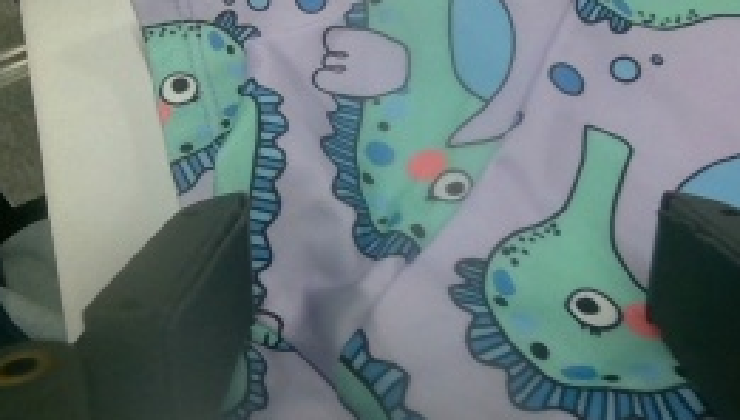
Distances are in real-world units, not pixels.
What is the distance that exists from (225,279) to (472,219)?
4.9cm

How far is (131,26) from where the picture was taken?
0.581ft

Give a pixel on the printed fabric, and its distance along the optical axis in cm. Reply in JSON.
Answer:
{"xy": [534, 137], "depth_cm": 12.3}

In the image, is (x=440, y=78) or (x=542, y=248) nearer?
(x=542, y=248)

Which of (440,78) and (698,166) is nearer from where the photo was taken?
(698,166)

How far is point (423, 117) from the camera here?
136 mm

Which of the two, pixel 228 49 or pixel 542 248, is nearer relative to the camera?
pixel 542 248

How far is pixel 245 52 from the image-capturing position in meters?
0.151

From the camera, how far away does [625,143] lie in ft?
0.392

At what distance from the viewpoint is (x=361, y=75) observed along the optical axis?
146 mm

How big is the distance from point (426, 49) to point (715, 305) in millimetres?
92

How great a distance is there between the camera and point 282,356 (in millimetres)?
93

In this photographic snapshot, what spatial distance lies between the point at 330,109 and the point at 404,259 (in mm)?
47

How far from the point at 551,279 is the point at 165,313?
0.065m

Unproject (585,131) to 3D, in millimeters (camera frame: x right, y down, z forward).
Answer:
(43, -16, 122)

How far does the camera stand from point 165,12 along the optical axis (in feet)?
0.519

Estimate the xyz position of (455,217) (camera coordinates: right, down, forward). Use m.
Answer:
(0.016, 0.001, 0.114)

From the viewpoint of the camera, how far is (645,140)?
0.119m
